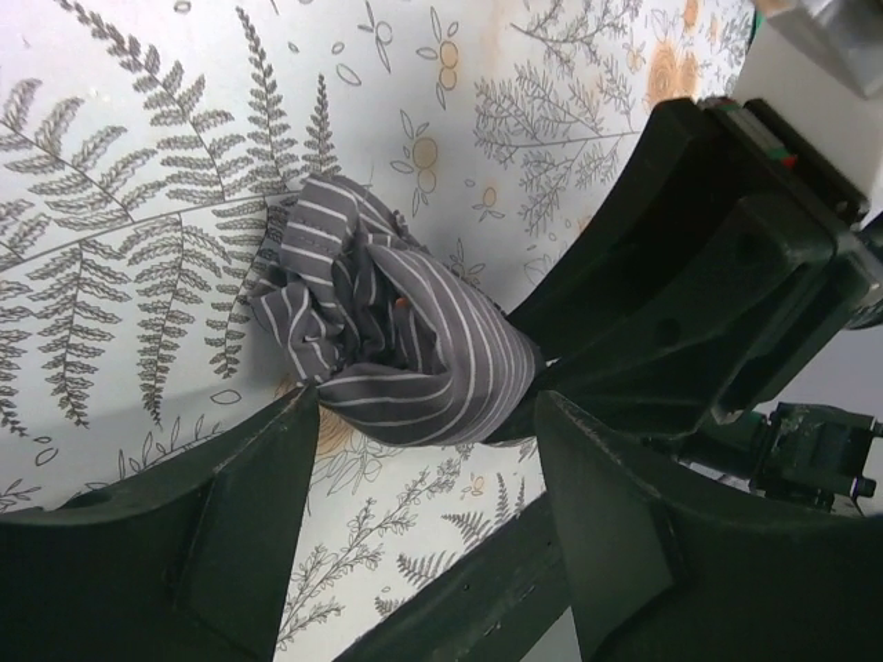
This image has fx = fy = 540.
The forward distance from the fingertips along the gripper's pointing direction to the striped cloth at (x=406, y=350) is 1.5 centimetres.
